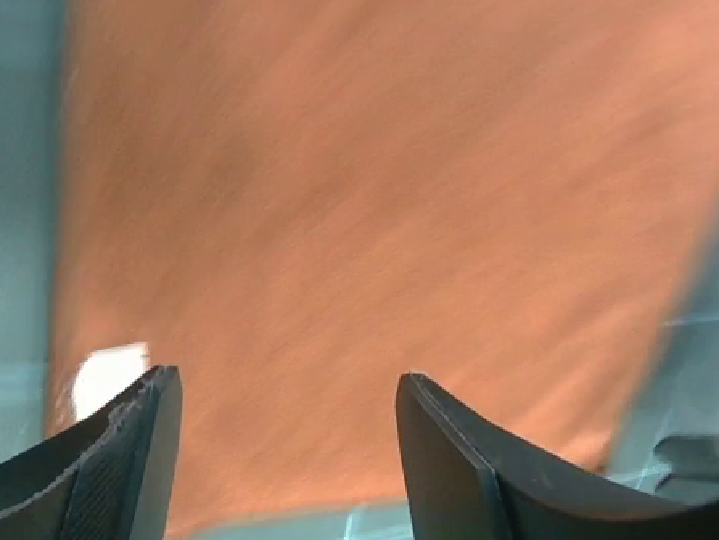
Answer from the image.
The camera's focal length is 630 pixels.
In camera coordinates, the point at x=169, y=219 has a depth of 197 millimetres.
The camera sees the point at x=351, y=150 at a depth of 220 millimetres.
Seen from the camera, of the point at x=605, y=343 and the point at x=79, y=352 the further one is the point at x=605, y=343.
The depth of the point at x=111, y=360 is 205 millimetres.
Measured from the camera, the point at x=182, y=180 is 195 millimetres away.
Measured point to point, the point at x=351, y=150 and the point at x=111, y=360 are 108 millimetres apart.
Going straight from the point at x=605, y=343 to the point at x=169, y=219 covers 233 millimetres.
